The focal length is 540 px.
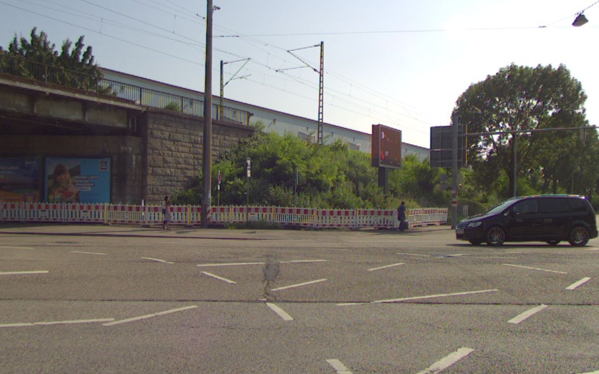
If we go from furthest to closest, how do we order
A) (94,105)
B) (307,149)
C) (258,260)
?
1. (307,149)
2. (94,105)
3. (258,260)

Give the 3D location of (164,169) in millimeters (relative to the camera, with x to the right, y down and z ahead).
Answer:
(-7741, -986, 30375)

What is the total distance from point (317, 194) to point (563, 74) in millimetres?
26101

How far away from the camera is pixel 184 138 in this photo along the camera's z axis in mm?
31748

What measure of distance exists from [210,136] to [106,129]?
21.4ft

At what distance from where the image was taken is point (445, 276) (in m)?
9.72

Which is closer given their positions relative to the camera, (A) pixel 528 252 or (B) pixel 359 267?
(B) pixel 359 267

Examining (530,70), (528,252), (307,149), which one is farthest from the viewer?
(530,70)

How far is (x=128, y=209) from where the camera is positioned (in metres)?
27.3

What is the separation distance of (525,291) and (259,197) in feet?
73.4

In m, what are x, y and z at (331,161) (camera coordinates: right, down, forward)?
(1.83, -1.47, 32.78)

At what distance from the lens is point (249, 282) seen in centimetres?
887

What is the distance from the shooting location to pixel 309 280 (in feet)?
30.1

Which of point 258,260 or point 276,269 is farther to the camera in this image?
point 258,260

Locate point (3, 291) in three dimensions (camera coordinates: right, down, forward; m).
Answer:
(-4.47, 1.52, 7.78)

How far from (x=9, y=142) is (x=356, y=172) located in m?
21.5

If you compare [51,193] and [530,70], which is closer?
[51,193]

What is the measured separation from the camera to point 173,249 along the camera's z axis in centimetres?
1407

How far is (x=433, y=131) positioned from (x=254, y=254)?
22710 millimetres

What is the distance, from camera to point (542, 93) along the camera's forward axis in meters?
45.3

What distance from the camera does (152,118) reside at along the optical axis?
29.6 m

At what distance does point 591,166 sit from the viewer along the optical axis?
8230 cm

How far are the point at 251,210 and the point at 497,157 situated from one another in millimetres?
27003
